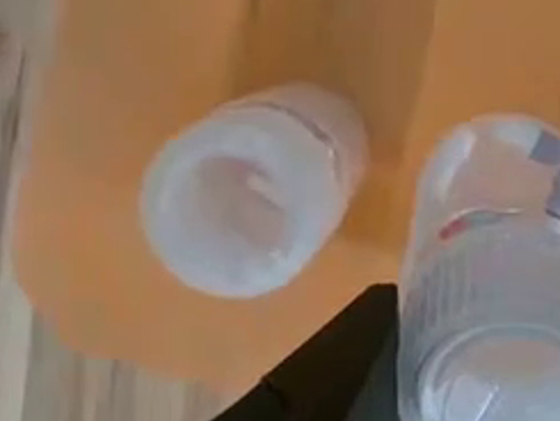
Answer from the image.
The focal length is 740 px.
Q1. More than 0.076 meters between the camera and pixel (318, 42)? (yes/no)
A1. yes

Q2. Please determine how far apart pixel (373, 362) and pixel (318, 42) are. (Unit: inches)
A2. 4.6 inches

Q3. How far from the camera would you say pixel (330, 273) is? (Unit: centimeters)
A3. 19.7 centimeters

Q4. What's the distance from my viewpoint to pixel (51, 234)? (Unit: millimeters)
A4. 212 millimeters

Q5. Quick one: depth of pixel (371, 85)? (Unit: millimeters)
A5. 181 millimeters

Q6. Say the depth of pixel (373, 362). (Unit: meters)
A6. 0.079 meters

